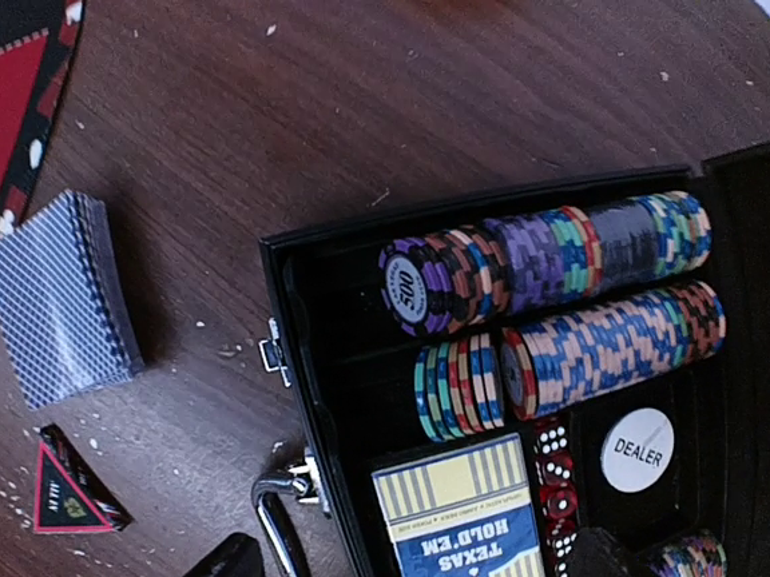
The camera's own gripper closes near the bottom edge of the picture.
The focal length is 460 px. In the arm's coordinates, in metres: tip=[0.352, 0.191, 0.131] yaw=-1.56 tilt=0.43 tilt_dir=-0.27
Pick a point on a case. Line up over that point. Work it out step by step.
Case: at (337, 346)
Going straight down, the gripper lands at: (388, 451)
Gap right in the image ≈ -0.020 m
Gap up in the image ≈ 0.044 m
Image right, in the arm's axes = (cos(yaw), sin(yaw)) = (cos(-1.56), sin(-1.56)) = (0.011, -1.000)
Image up, in the arm's axes = (-sin(yaw), cos(yaw)) = (1.000, 0.011)
Move = gap right × image right + gap up × image up = -0.020 × (0.011, -1.000) + 0.044 × (1.000, 0.011) = (0.044, 0.020) m
Goal = tip + move = (0.352, 0.191) + (0.044, 0.020) = (0.396, 0.211) m
Distance to move = √(0.044² + 0.020²) = 0.048 m
Lined up before the move (within 0.02 m)? 0.048 ≥ 0.02, so no
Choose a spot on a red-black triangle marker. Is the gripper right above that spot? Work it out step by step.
Red-black triangle marker: at (75, 504)
Going straight down, the gripper lands at: (388, 451)
Gap right in the image ≈ -0.166 m
Gap up in the image ≈ -0.039 m
Image right, in the arm's axes = (cos(yaw), sin(yaw)) = (cos(-1.56), sin(-1.56)) = (0.011, -1.000)
Image up, in the arm's axes = (-sin(yaw), cos(yaw)) = (1.000, 0.011)
Move = gap right × image right + gap up × image up = -0.166 × (0.011, -1.000) + (-0.039) × (1.000, 0.011) = (-0.041, 0.166) m
Goal = tip + move = (0.352, 0.191) + (-0.041, 0.166) = (0.311, 0.357) m
Distance to move = √((-0.041)² + 0.166²) = 0.171 m
Lined up (within 0.02 m)? 0.171 ≥ 0.02, so no
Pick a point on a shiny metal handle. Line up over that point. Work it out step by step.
Shiny metal handle: at (274, 484)
Going straight down, the gripper lands at: (388, 451)
Gap right in the image ≈ -0.049 m
Gap up in the image ≈ -0.015 m
Image right, in the arm's axes = (cos(yaw), sin(yaw)) = (cos(-1.56), sin(-1.56)) = (0.011, -1.000)
Image up, in the arm's axes = (-sin(yaw), cos(yaw)) = (1.000, 0.011)
Move = gap right × image right + gap up × image up = -0.049 × (0.011, -1.000) + (-0.015) × (1.000, 0.011) = (-0.016, 0.049) m
Goal = tip + move = (0.352, 0.191) + (-0.016, 0.049) = (0.336, 0.240) m
Distance to move = √((-0.016)² + 0.049²) = 0.052 m
Lined up before the move (within 0.02 m)? 0.052 ≥ 0.02, so no
